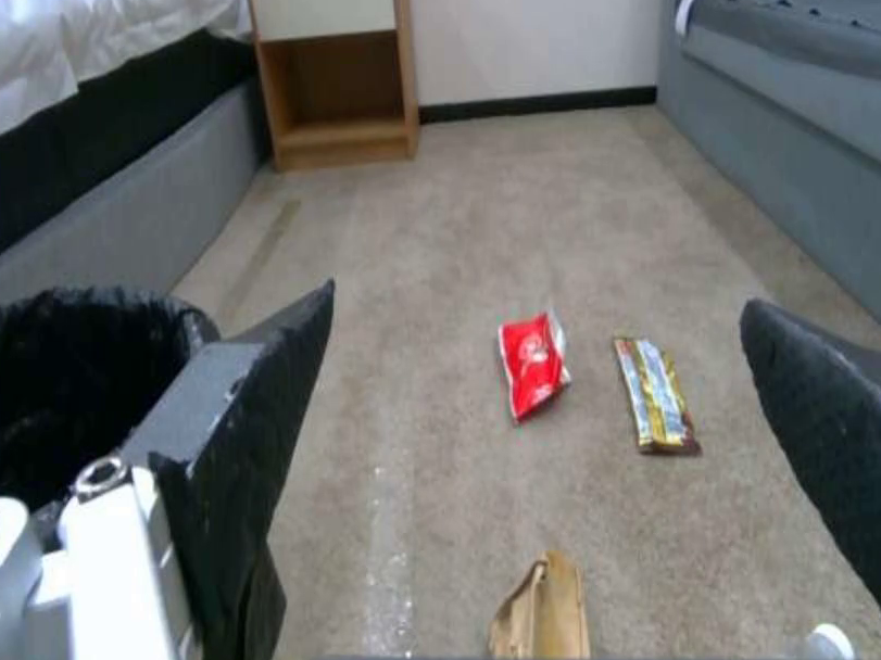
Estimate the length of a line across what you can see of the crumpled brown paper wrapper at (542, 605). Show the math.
Physical size ≈ 7.7 cm
Opposite edges: (501, 605), (584, 605)
Size in the image = 584 − 501 = 83 px
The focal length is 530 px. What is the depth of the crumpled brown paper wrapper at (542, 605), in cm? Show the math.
Depth = focal length × physical size / size in the image = 530 × 7.7 / 83 = 49.2 cm
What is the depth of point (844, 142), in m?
0.83
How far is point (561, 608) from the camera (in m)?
0.47
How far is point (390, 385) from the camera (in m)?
0.77
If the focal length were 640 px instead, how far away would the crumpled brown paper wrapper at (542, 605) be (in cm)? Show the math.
Depth = focal length × physical size / size in the image = 640 × 7.7 / 83 = 59.4 cm
